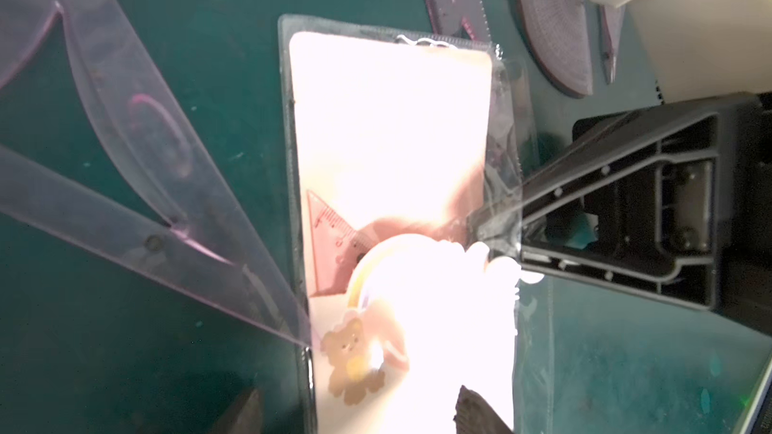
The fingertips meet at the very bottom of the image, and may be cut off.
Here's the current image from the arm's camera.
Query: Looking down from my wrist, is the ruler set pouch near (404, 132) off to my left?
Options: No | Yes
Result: No
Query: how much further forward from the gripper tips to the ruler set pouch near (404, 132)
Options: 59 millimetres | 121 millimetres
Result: 59 millimetres
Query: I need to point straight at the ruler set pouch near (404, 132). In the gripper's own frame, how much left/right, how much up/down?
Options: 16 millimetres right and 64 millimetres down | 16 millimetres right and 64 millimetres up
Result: 16 millimetres right and 64 millimetres up
